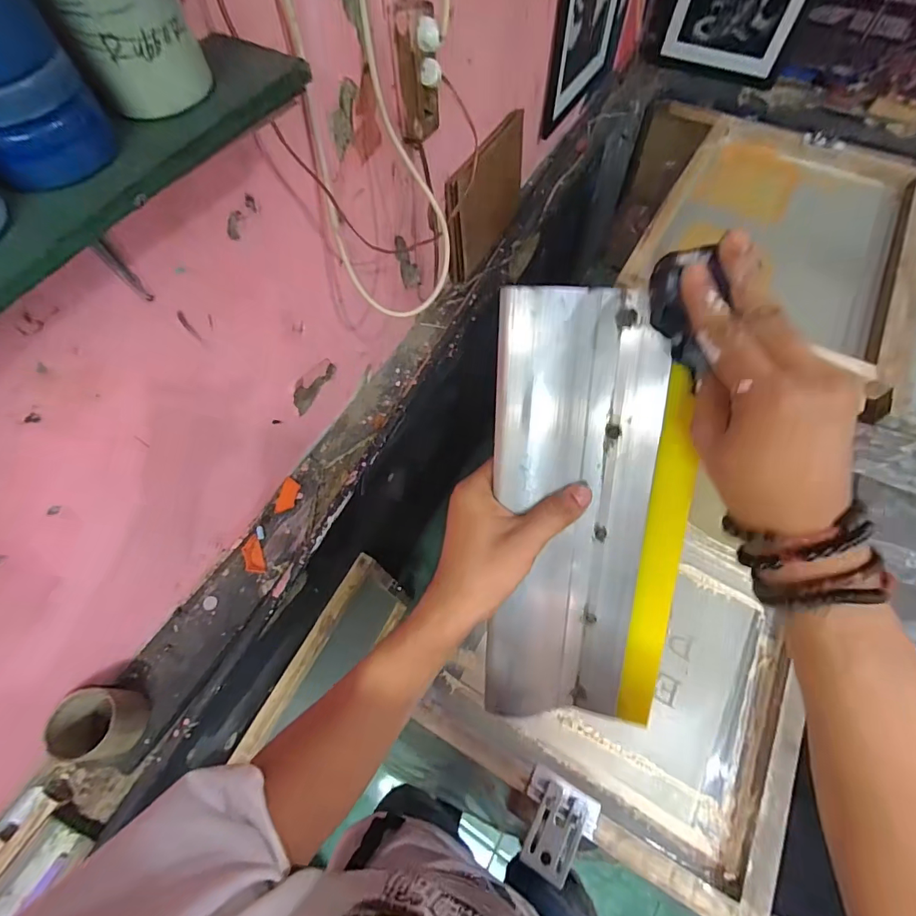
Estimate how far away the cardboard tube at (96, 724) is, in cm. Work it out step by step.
Opposite edges: (46, 723), (147, 723)
Real span ≈ 15.1 cm
Span in pixels = 147 - 46 = 101 px
Focal length ≈ 450 px
Distance from the camera = focal length · real span / span in pixels = 450 · 15.1 / 101 = 67.3 cm
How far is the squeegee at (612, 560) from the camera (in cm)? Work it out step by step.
Opposite edges: (604, 287), (588, 711)
Real span ≈ 31.4 cm
Span in pixels = √((604 - 588)² + (711 - 287)²) = 424 px
Distance from the camera = focal length · real span / span in pixels = 450 · 31.4 / 424 = 33.3 cm
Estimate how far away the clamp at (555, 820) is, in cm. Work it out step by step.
Opposite edges: (572, 785), (526, 864)
Real span ≈ 10.2 cm
Span in pixels = √((572 - 526)² + (864 - 785)²) = 91 px
Distance from the camera = focal length · real span / span in pixels = 450 · 10.2 / 91 = 50.4 cm
